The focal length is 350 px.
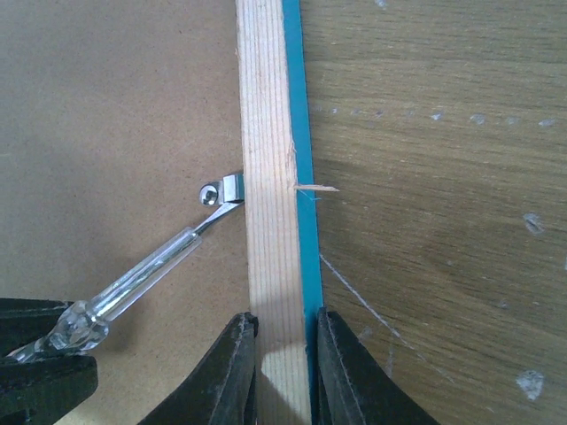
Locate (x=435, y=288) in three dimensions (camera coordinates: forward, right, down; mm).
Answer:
(93, 41, 20)

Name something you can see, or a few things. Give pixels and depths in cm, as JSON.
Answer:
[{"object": "thin splinter", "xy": [315, 188], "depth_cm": 9.5}, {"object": "clip", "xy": [223, 189], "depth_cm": 10.7}]

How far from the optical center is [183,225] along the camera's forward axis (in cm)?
11.6

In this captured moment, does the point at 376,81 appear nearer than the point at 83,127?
Yes

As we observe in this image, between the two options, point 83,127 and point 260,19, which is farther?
point 83,127

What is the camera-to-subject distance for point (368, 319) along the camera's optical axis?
98 mm

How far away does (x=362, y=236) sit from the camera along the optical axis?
10.0 centimetres

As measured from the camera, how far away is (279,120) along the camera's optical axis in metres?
0.091

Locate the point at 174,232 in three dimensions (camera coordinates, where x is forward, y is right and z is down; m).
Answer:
(0.117, -0.037, 0.006)

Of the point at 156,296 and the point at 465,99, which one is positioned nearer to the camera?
the point at 465,99

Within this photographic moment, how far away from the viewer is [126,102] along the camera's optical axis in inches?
5.03

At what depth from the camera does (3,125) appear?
0.153m

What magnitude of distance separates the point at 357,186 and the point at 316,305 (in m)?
0.037

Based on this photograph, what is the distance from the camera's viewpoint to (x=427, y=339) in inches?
3.63

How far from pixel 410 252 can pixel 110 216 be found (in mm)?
104

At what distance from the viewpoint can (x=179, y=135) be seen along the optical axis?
0.119m

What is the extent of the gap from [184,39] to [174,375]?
116 mm

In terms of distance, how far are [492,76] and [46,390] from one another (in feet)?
0.458
